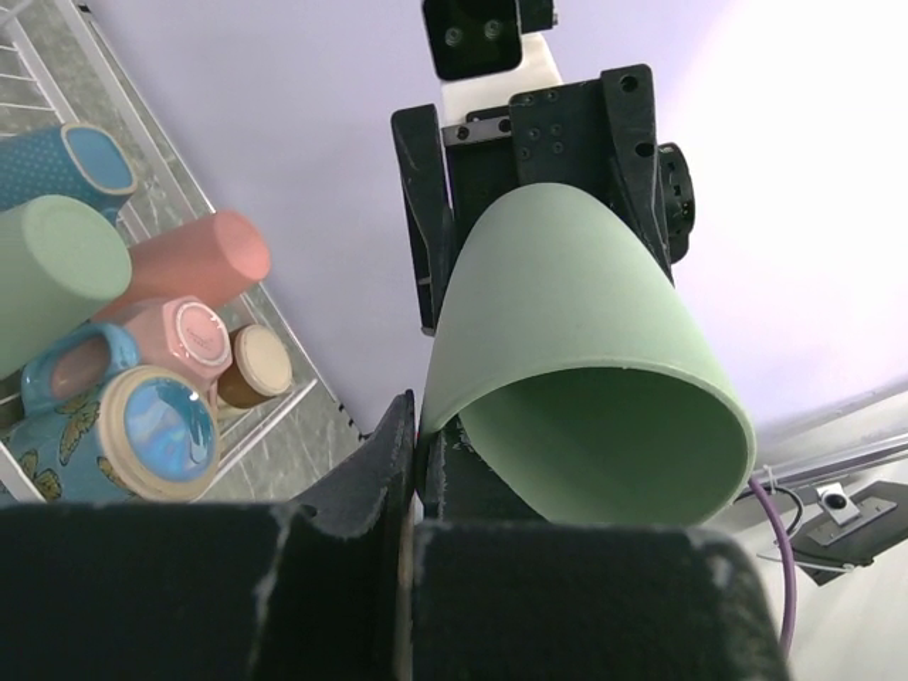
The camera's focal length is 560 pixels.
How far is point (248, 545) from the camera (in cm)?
3.3
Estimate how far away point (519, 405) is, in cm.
18.1
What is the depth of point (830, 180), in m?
0.731
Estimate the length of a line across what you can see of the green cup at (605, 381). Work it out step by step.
Actual span ≈ 8.8 cm
Edges: (451, 280), (747, 475)
Apparent span = √((747 − 451)² + (475 − 280)²) = 354 px
